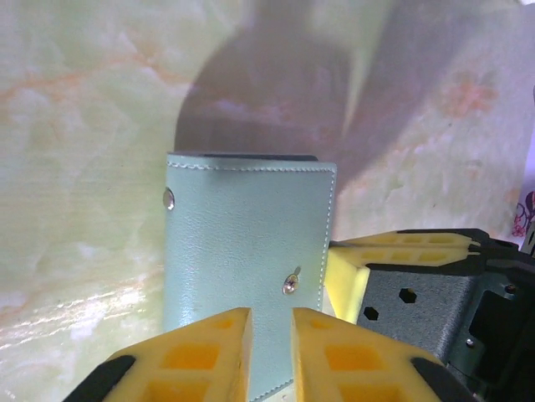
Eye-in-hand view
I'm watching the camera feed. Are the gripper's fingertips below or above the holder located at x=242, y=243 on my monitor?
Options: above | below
below
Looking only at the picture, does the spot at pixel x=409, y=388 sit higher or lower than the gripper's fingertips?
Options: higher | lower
lower
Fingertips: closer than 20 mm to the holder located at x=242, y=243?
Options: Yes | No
No
